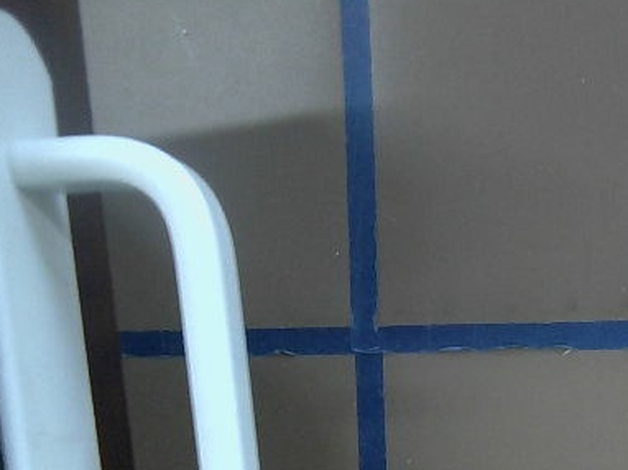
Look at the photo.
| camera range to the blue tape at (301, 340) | 0.27 m |
